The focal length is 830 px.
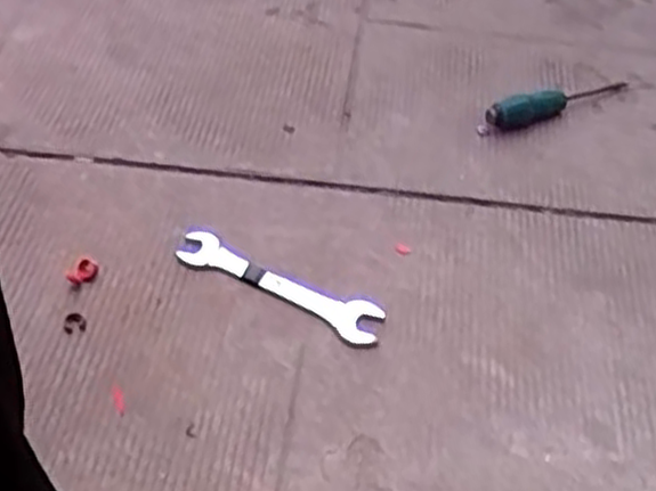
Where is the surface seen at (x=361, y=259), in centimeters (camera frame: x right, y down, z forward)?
(3.0, 1.2, 75.0)

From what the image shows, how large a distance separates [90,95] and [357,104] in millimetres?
283

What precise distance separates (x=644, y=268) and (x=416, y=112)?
11.15 inches

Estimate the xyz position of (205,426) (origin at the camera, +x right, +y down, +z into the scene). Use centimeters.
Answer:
(-9.4, 14.1, 64.1)

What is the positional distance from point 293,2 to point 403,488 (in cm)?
63.1

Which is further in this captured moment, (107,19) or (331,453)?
(107,19)

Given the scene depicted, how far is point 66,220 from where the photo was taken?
2.535ft

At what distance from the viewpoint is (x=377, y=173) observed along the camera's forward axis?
82.1 centimetres

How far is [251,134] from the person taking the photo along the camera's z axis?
0.867 metres

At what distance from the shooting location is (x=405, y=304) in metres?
0.711

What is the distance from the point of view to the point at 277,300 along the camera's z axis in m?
0.716

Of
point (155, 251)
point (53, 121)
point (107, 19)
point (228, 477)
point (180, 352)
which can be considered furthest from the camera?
point (107, 19)

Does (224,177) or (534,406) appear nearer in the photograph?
(534,406)

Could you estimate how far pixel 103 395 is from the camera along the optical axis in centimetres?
65.8

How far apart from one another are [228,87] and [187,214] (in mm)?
212

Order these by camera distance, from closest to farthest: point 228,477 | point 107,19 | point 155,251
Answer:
1. point 228,477
2. point 155,251
3. point 107,19

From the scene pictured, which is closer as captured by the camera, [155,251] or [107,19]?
[155,251]

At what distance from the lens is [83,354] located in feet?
2.233

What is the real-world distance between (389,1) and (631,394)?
23.03 inches

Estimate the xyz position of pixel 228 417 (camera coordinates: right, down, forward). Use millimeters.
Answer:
(-78, 135, 647)

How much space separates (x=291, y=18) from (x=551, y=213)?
412mm

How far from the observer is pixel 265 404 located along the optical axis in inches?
25.76

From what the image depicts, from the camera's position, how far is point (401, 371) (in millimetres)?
676
